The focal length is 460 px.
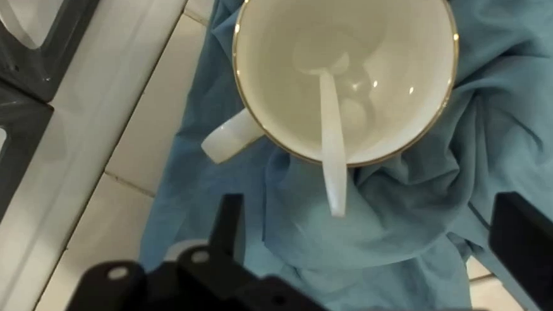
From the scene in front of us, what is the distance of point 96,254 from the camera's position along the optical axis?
0.312 meters

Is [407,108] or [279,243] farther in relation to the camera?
[279,243]

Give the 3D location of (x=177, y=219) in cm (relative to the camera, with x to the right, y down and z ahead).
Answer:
(-5.9, 3.8, 27.9)

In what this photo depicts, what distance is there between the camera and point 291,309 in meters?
0.089

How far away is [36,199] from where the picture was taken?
308mm

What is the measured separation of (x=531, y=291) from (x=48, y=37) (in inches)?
11.36

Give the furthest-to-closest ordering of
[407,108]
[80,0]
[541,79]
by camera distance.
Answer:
1. [80,0]
2. [541,79]
3. [407,108]

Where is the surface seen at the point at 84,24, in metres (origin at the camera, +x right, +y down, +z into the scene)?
(-0.119, -0.081, 0.287)

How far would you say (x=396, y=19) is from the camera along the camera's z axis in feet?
0.661

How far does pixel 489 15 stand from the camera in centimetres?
24.0

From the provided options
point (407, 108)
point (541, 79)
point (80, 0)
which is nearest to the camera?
point (407, 108)

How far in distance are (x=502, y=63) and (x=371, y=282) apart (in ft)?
0.522

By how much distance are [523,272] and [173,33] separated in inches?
9.11

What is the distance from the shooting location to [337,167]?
18.6 cm

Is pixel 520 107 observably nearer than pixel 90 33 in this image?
Yes

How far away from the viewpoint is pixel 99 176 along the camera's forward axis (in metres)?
0.305

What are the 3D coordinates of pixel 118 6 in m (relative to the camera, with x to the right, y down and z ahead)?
(-0.097, -0.092, 0.286)

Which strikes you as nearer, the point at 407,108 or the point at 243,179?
the point at 407,108

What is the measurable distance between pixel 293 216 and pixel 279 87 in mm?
81

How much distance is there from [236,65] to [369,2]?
64mm

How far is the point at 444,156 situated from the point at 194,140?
0.148 m

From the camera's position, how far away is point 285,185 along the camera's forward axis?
0.816 feet

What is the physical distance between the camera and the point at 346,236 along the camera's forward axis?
0.255 meters
